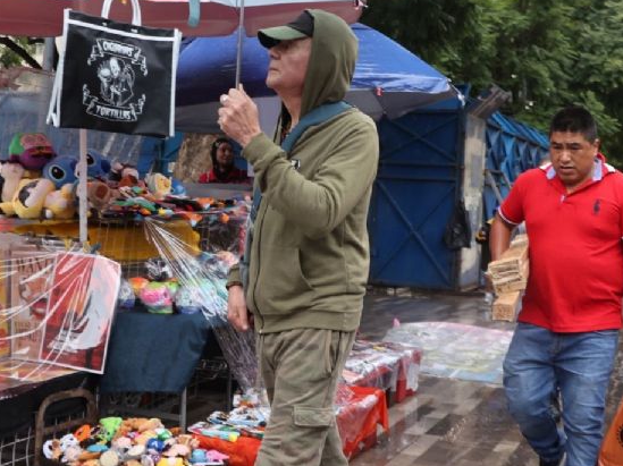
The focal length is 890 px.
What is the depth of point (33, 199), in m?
4.977
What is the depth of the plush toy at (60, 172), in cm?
514.5
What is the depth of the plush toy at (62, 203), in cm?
495.3
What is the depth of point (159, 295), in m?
4.707
